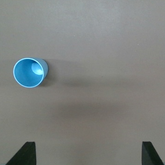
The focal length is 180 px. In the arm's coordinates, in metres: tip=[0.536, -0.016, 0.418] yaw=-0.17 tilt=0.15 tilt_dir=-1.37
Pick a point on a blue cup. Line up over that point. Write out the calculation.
Blue cup: at (29, 72)
Spot straight below the gripper: (90, 67)
Gap right in the image ≈ -0.184 m
Gap up in the image ≈ -0.004 m
Image right, in the arm's axes = (cos(yaw), sin(yaw)) = (cos(-0.17), sin(-0.17)) = (0.986, -0.169)
Image up, in the arm's axes = (-sin(yaw), cos(yaw)) = (0.169, 0.986)
Move = gap right × image right + gap up × image up = -0.184 × (0.986, -0.169) + (-0.004) × (0.169, 0.986) = (-0.182, 0.027) m
New position = tip + move = (0.536, -0.016) + (-0.182, 0.027) = (0.354, 0.011) m
Length of the move = √((-0.182)² + 0.027²) = 0.184 m
Already lined up (within 0.02 m)? 0.184 ≥ 0.02, so no
